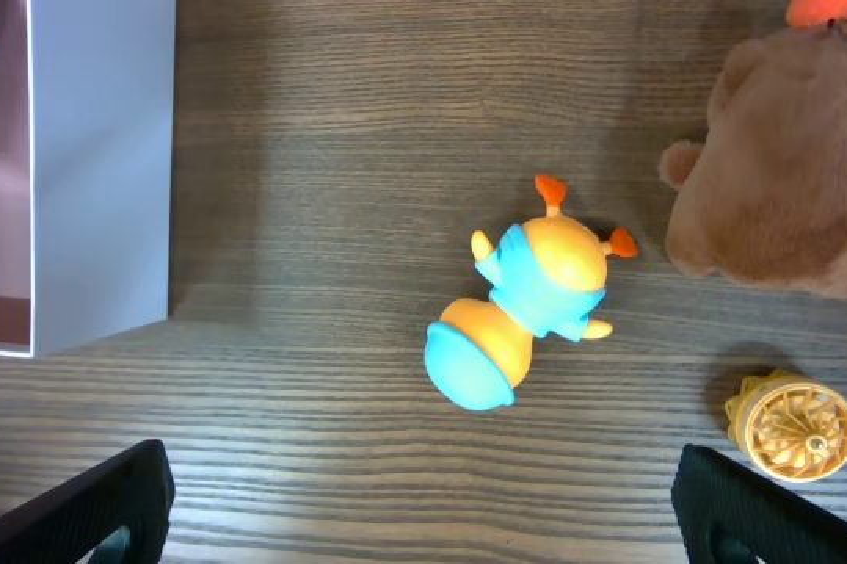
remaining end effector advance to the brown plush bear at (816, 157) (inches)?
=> 4.2 inches.
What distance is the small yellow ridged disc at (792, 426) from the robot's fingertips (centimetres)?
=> 23.1 centimetres.
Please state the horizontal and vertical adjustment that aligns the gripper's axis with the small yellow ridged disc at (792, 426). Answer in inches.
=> Right by 6.9 inches, then down by 3.6 inches.
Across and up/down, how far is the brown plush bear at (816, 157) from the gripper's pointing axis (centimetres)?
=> Right by 13.5 centimetres, then up by 3.7 centimetres.
